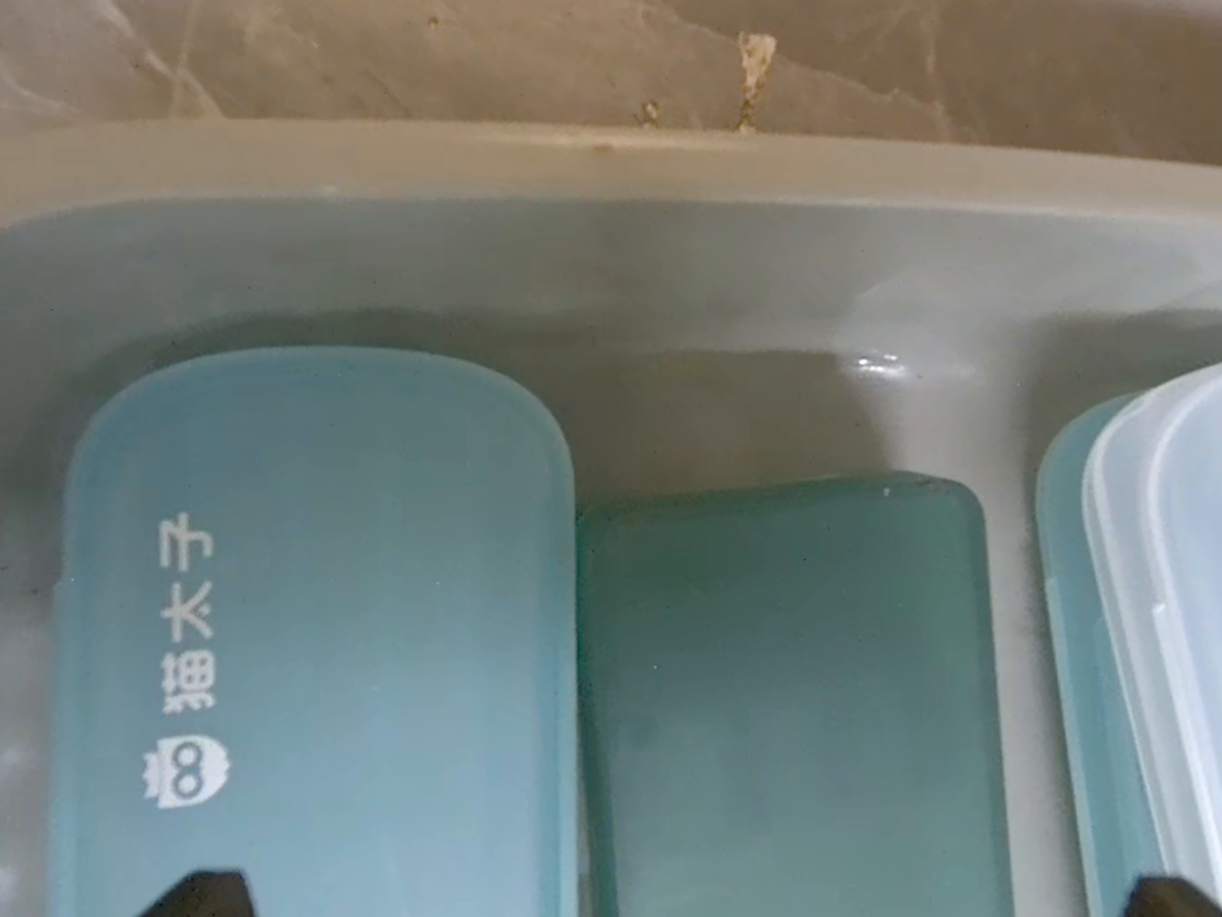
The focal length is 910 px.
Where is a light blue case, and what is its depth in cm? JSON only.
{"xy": [312, 608], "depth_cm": 13.5}
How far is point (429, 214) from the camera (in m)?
0.111
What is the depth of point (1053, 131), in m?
0.199
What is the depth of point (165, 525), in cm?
13.1
